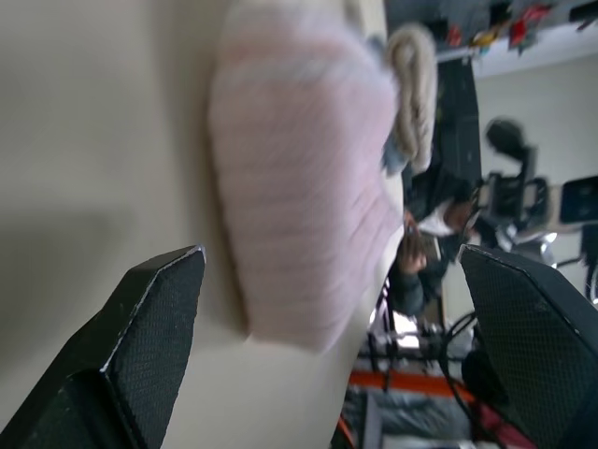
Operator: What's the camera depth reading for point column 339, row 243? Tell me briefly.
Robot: Approximately 13.7 cm.
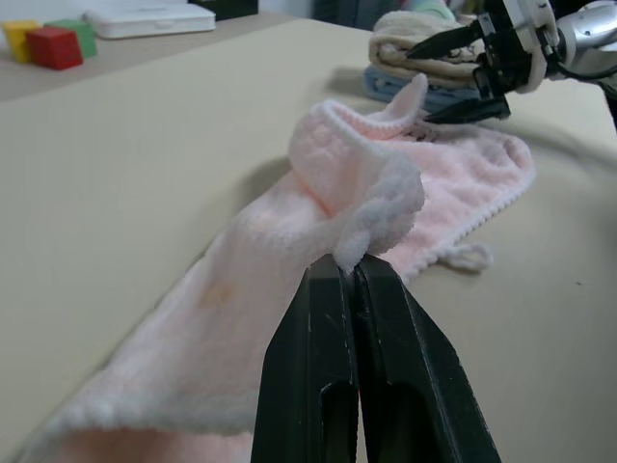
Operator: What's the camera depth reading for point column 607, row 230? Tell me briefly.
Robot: Approximately 29.7 cm.
